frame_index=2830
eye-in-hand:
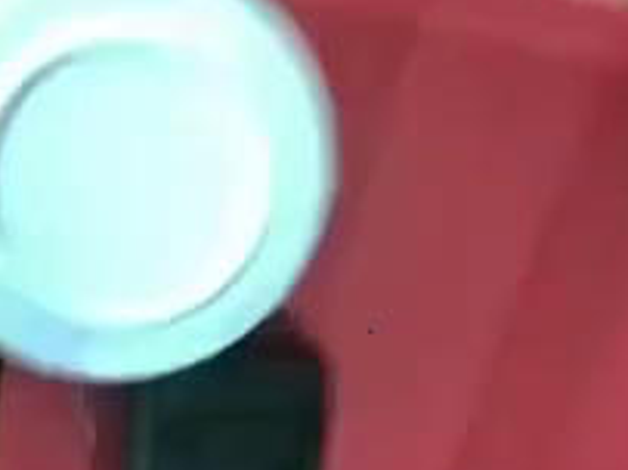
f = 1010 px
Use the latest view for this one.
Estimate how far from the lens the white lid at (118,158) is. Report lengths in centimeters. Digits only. 10.2
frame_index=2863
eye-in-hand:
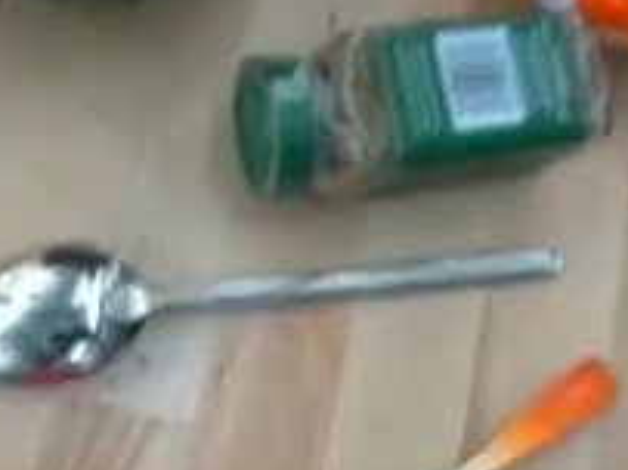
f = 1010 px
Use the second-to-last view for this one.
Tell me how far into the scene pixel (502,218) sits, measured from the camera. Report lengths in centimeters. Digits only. 23.9
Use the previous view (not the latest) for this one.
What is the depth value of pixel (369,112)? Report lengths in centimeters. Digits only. 22.3
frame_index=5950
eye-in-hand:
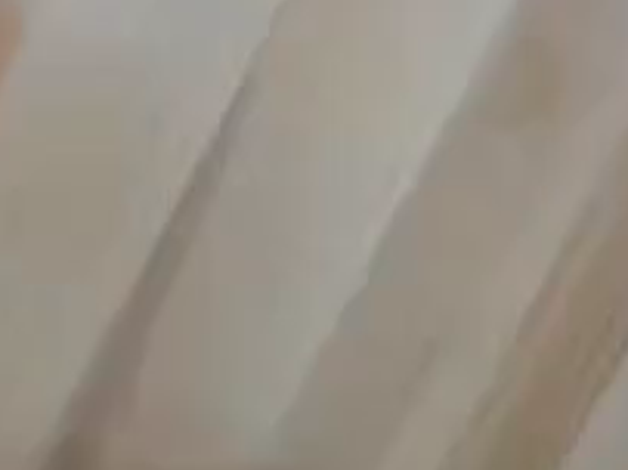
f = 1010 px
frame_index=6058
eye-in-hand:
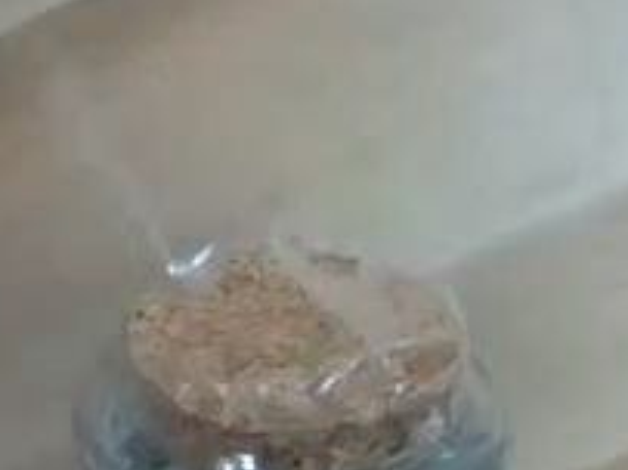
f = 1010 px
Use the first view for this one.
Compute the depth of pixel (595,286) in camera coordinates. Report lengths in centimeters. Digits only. 25.1
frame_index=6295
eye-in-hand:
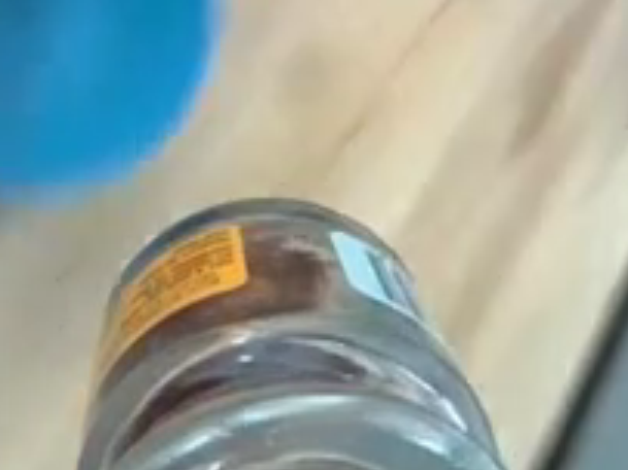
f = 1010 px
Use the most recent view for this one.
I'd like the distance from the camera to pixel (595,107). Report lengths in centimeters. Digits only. 58.0
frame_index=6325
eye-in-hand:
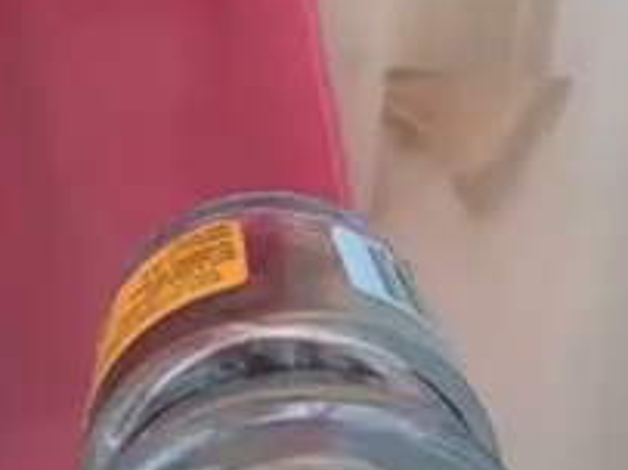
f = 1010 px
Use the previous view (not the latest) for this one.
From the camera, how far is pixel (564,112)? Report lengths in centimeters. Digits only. 56.3
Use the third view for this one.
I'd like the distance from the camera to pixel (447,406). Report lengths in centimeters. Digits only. 24.6
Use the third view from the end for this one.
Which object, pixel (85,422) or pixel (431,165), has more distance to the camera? pixel (431,165)
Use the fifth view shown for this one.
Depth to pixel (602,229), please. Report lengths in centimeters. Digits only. 56.9
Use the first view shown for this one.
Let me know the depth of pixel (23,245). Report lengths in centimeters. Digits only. 10.0
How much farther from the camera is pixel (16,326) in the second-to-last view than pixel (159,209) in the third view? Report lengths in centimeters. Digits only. 15.1
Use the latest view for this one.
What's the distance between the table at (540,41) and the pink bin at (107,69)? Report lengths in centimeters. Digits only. 8.9
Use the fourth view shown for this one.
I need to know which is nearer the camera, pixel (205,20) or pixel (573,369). pixel (205,20)
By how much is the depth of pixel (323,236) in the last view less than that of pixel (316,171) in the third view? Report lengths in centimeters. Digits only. 10.8
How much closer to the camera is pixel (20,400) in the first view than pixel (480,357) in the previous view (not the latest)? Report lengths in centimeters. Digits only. 28.4
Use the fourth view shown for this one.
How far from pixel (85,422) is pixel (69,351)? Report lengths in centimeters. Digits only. 2.6
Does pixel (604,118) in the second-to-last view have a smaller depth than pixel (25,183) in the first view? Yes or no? No
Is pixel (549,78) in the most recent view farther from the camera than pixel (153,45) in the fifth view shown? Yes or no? No
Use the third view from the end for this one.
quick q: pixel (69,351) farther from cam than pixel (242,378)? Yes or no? Yes
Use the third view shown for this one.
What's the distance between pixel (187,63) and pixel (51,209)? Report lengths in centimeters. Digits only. 4.0
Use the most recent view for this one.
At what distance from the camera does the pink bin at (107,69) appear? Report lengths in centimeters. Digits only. 20.9
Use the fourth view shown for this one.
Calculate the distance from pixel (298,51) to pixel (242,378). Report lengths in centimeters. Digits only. 3.7
